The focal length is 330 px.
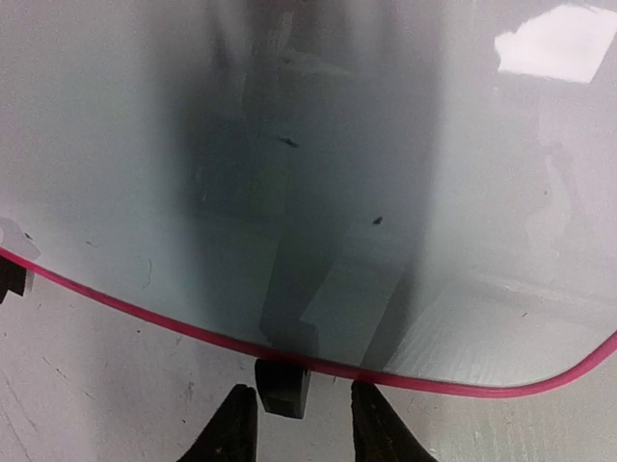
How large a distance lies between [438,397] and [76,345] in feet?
0.54

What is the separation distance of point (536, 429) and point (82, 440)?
21.0cm

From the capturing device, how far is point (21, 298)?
146mm

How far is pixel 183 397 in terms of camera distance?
4.74 inches

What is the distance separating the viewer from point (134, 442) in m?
0.12

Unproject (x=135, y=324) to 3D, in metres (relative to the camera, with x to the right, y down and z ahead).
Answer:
(-0.074, 0.041, 0.131)

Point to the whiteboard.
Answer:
(338, 144)

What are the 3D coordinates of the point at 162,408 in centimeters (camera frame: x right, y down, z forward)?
(-6.0, 7.6, 12.0)

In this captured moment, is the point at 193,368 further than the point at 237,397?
Yes

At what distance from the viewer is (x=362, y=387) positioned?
88 mm

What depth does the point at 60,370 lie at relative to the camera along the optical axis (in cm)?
13.1

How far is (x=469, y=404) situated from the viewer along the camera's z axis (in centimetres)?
10.2

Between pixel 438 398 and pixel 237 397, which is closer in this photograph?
pixel 237 397

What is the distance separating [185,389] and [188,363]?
12 millimetres

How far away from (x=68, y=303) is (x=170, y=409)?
7.7 centimetres

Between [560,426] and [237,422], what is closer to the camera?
[237,422]

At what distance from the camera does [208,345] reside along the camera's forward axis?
0.408 feet

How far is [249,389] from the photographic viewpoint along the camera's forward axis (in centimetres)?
8.6
